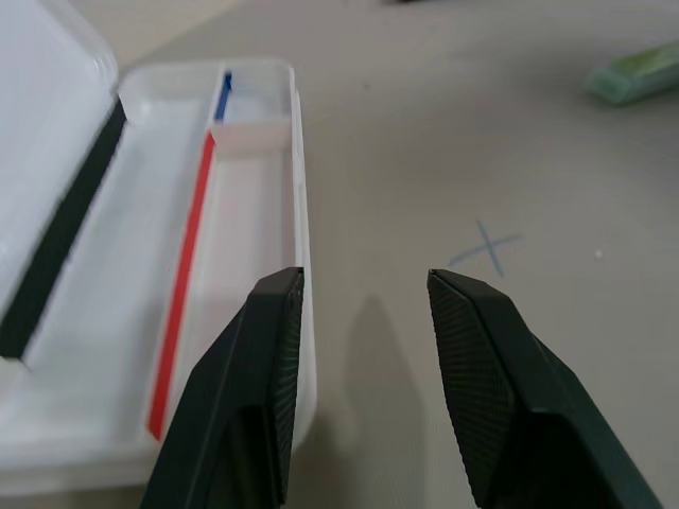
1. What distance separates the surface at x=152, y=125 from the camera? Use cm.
21.5
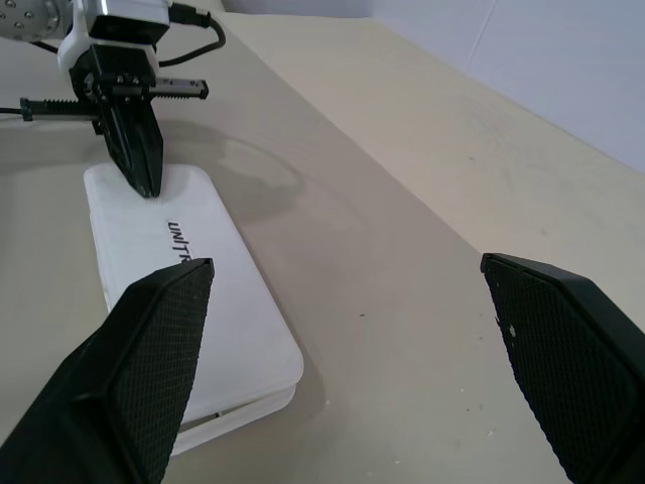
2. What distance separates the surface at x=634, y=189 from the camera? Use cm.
51.0
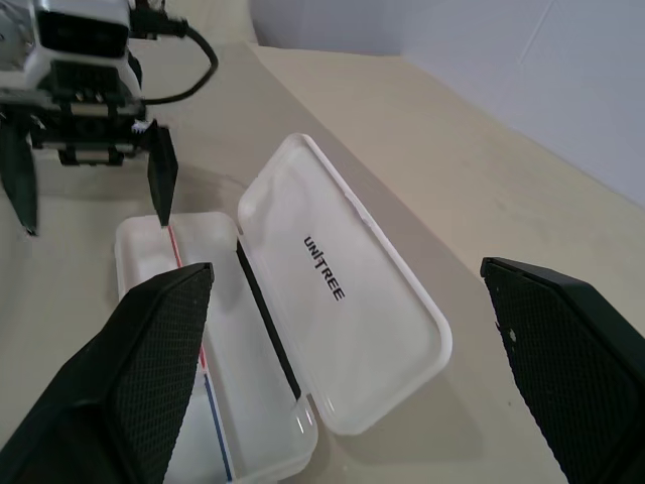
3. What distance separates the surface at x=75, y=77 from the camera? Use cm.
22.5
